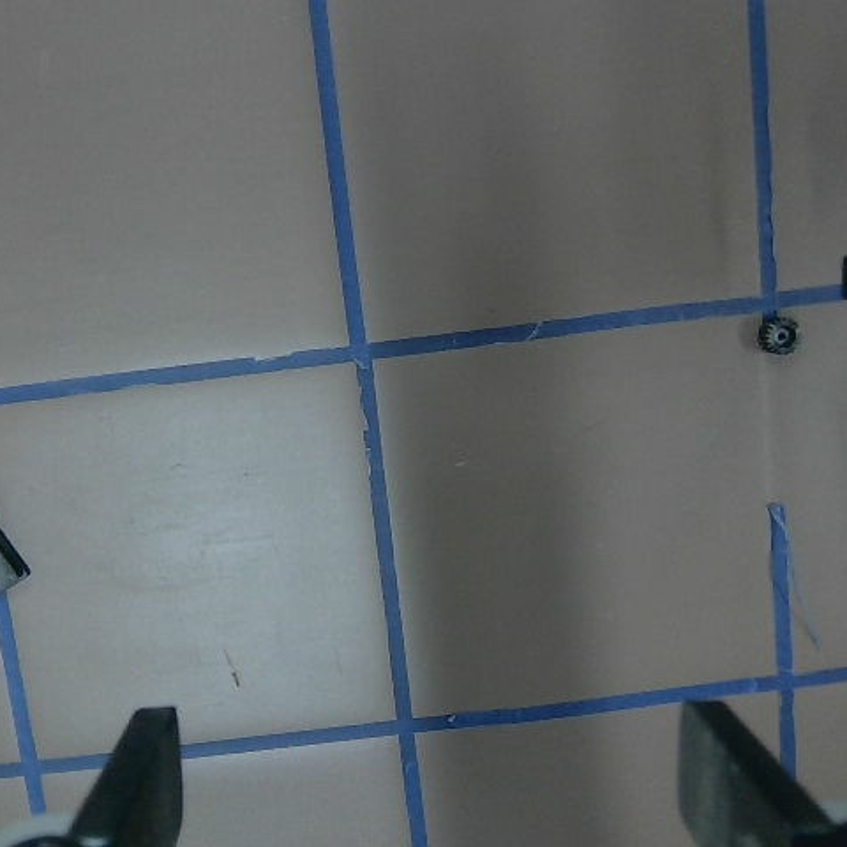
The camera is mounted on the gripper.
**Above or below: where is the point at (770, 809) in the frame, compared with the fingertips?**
below

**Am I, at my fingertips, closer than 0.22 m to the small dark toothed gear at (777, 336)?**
no

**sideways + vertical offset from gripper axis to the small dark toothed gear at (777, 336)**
0.229 m to the right, 0.074 m up

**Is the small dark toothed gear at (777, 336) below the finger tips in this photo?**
no

